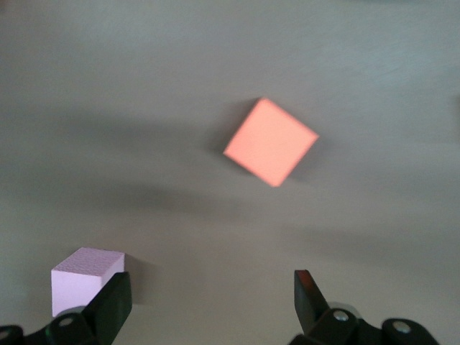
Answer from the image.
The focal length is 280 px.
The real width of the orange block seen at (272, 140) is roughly 5.9 cm.
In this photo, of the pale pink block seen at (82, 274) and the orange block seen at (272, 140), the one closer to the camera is the orange block.
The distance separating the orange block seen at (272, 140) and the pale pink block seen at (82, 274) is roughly 25.4 cm.
